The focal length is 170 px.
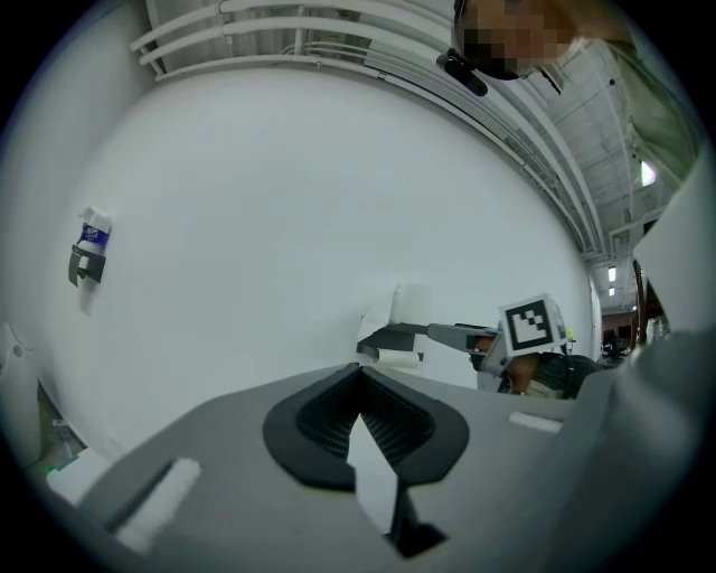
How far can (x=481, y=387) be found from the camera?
189 millimetres

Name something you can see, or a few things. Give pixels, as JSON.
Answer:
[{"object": "holder", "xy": [392, 337]}]

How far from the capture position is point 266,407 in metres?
0.052

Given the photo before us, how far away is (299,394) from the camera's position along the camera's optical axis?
0.064 metres

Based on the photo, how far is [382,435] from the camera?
7.9 centimetres

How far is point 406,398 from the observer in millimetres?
64

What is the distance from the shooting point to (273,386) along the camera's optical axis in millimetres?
68

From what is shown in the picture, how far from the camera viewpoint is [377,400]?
85mm

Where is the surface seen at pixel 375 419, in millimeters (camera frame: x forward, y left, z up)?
(87, -10, -81)

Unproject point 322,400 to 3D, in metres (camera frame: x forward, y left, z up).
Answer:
(0.068, 0.017, -0.053)

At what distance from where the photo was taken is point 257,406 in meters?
0.052
